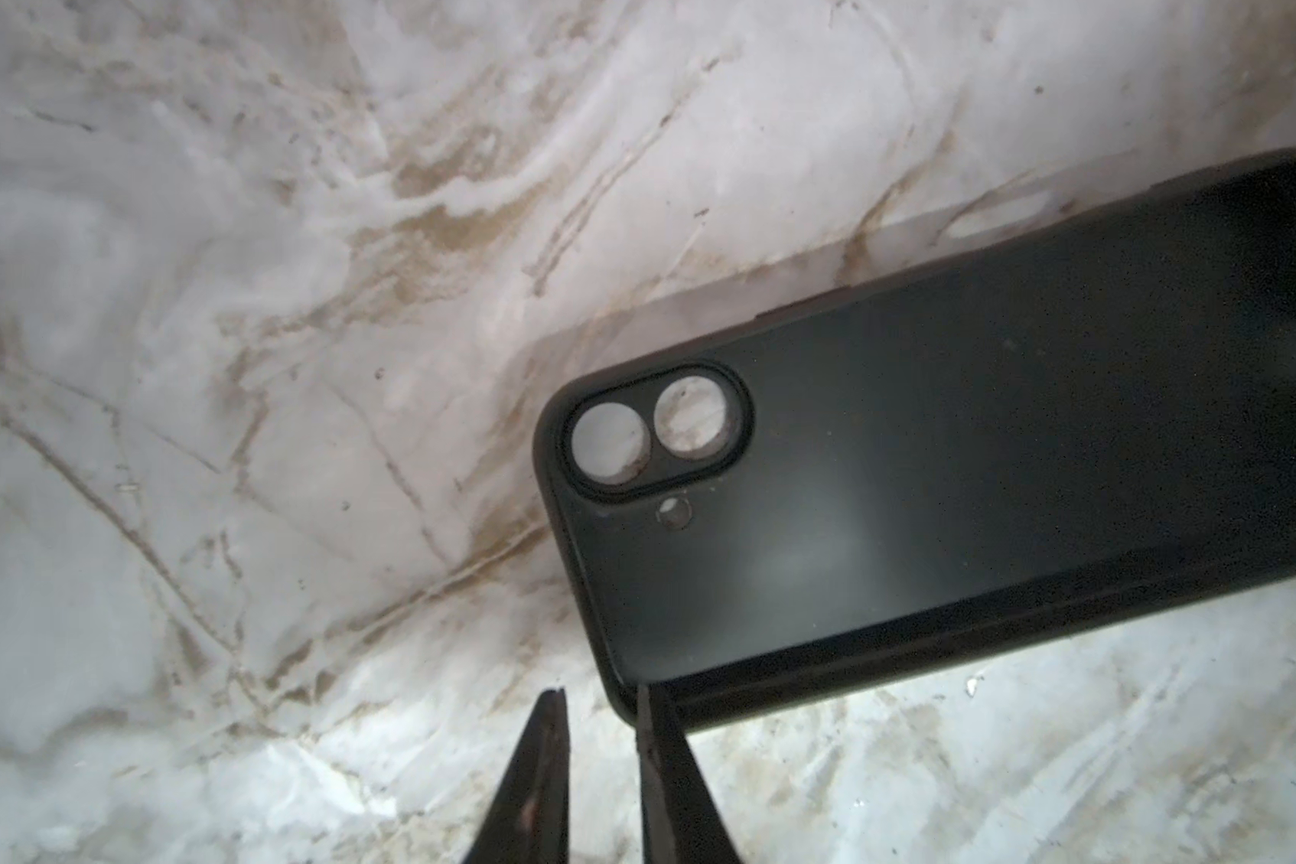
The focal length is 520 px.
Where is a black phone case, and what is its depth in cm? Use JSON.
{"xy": [1043, 435], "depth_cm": 10.3}
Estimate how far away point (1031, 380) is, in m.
0.10
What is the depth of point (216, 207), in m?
0.11
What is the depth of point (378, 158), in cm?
10.4
